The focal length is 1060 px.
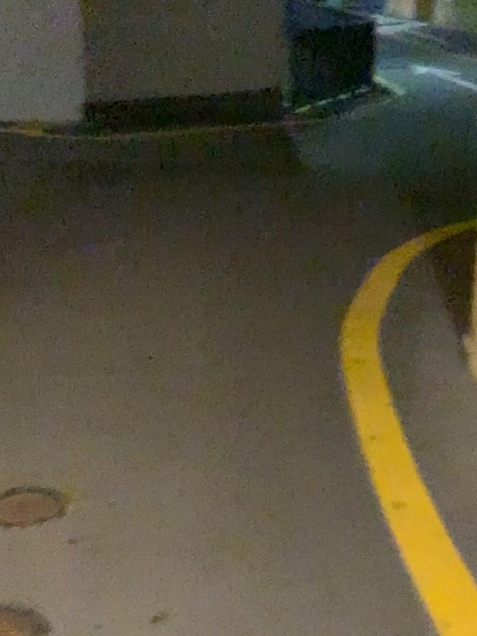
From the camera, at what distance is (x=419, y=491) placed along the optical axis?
3192 mm

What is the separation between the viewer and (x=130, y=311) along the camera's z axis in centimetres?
489

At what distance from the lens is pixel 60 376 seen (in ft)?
13.6

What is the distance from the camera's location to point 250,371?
4176 millimetres

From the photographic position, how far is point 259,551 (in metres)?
2.86

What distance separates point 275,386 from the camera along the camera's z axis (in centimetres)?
402

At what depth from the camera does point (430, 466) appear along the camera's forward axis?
3.36 metres

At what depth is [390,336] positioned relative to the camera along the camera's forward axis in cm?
456

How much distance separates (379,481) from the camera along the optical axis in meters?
3.26
